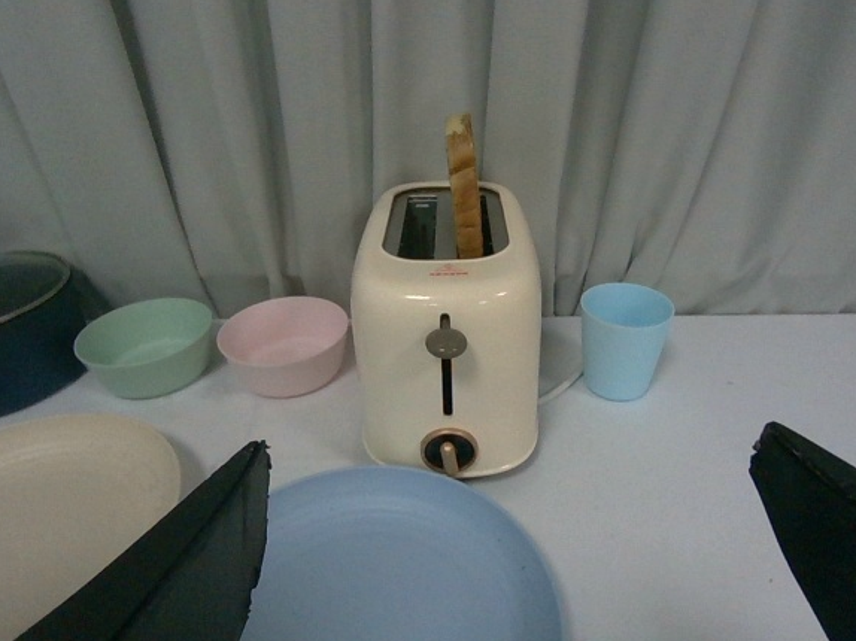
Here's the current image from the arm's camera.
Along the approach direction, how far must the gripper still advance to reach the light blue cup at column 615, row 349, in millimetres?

323

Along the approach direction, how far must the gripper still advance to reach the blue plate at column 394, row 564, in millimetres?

165

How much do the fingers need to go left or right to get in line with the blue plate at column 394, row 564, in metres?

left: 0.037

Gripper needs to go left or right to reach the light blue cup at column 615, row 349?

right

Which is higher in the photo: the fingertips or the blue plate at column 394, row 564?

the fingertips

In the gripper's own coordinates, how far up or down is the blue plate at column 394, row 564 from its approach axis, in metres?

down: 0.252

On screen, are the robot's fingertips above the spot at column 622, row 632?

yes

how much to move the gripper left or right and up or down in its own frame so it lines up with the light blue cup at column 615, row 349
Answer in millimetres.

right: 132; down: 196

